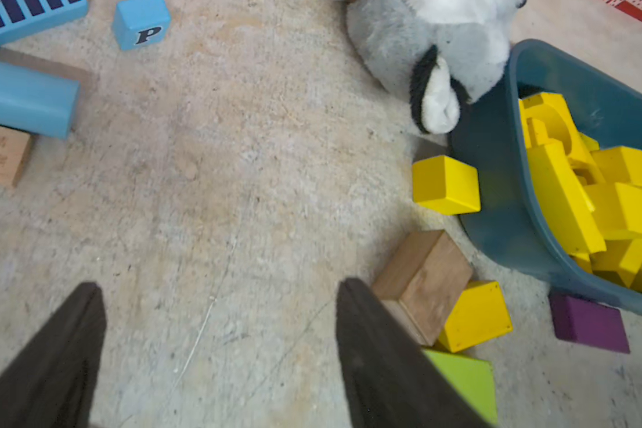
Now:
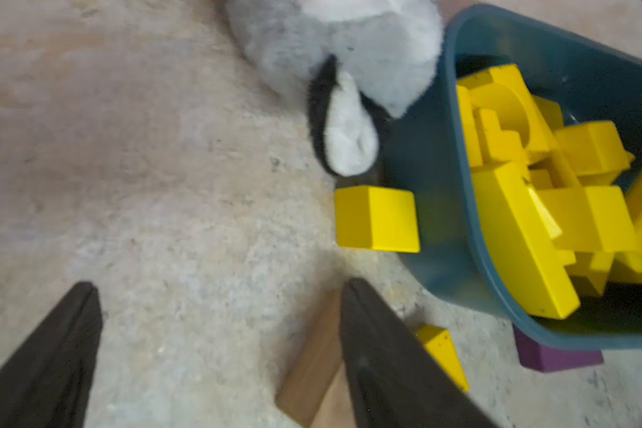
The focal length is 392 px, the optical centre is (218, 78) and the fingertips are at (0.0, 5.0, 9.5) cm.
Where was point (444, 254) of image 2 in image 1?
[499, 217]
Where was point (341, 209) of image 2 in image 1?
[417, 177]
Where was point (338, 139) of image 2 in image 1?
[432, 105]
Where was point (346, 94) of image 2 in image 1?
[441, 73]
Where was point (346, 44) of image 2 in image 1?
[445, 38]
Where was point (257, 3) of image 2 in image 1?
[382, 7]
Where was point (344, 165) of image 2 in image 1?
[434, 124]
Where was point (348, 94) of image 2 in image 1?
[443, 74]
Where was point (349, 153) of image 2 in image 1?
[439, 116]
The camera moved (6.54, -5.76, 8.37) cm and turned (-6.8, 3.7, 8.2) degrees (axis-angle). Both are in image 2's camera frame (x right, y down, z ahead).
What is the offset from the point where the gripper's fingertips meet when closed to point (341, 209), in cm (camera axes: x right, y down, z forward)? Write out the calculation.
In image 1: (417, 177)
Lens distortion: small
With the camera's turn undone = (417, 177) rotated by (6.8, -3.7, -8.2) degrees = (391, 101)
Disparity in y = 101 − 209 = -108 px
Pixels from centre = 101 − 78 = 23 px
Depth = (focal length × move down − pixels from centre × move ahead) ÷ disparity = (392 × (-5.76) − 23 × 8.37) ÷ (-108) = (-2257.92 − 192.51) ÷ (-108) = -2450.43 ÷ (-108) = 22.7 cm
Right of the camera ≈ 7.2 cm
Down from the camera ≈ 7.1 cm
From the fingertips = (right, down, depth) − fingertips = (7.2, 7.1, 22.7) − (0.0, 5.0, 9.5) = (7.2, 2.1, 13.2) cm
Between the fingers? no
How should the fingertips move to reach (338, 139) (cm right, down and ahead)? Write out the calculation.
In image 1: (432, 105)
Lens distortion: small
With the camera's turn undone = (432, 105) rotated by (6.8, -3.7, -8.2) degrees = (399, 30)
Disparity in y = 30 − 139 = -109 px
Pixels from centre = 30 − 78 = -48 px
Depth = (focal length × move down − pixels from centre × move ahead) ÷ disparity = (392 × (-5.76) − (-48) × 8.37) ÷ (-109) = (-2257.92 − (-401.76)) ÷ (-109) = -1856.16 ÷ (-109) = 17.0 cm
Right of the camera ≈ 5.2 cm
Down from the camera ≈ 2.5 cm
From the fingertips = (right, down, depth) − fingertips = (5.2, 2.5, 17.0) − (0.0, 5.0, 9.5) = (5.2, -2.5, 7.5) cm
Between the fingers? no
